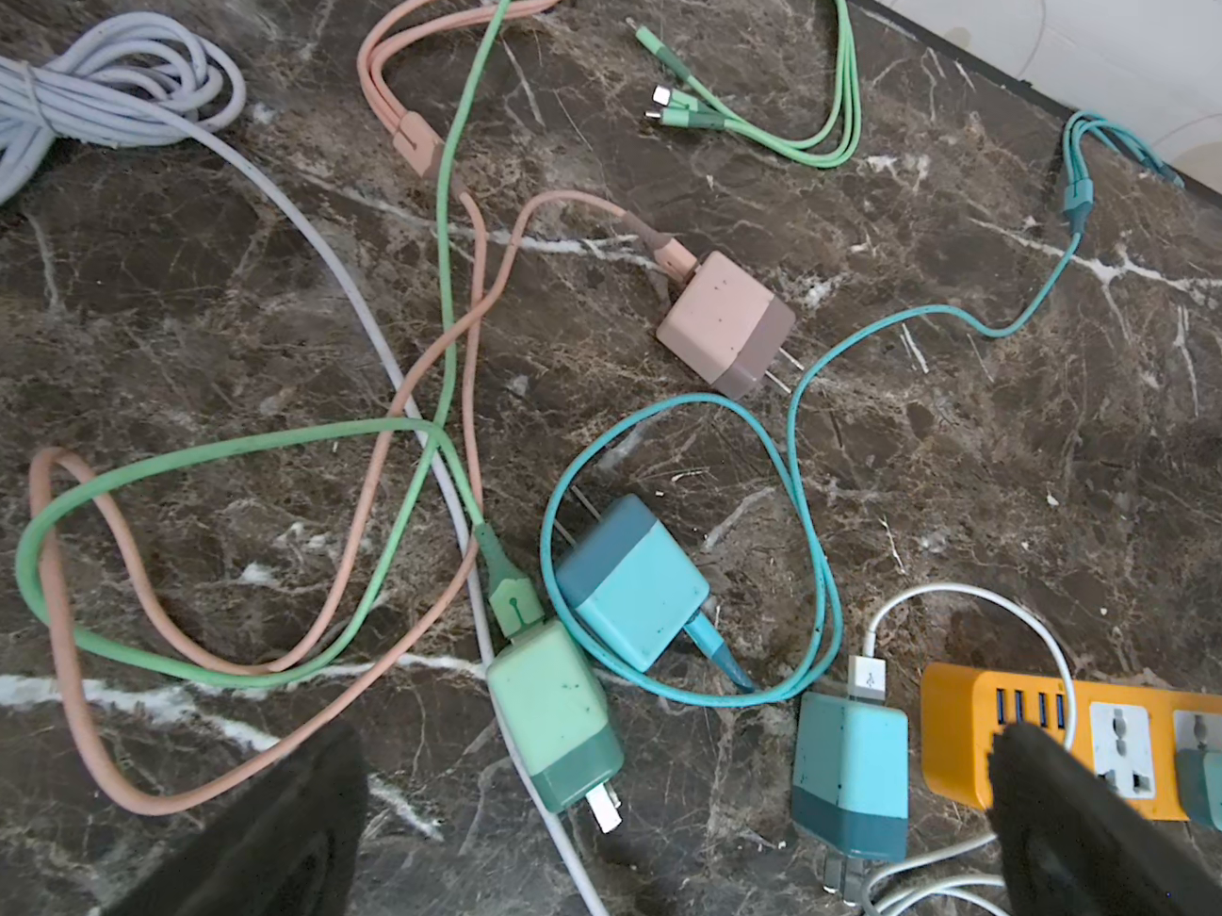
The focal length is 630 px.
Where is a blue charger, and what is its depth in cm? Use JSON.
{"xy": [631, 581], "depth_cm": 22.2}
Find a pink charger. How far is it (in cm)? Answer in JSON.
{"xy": [725, 322], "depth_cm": 26.0}
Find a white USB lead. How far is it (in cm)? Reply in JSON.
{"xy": [868, 678], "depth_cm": 24.4}
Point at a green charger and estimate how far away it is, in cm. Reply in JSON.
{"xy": [556, 718], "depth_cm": 18.9}
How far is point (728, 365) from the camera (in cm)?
25.8
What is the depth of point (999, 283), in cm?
35.6
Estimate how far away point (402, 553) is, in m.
0.225
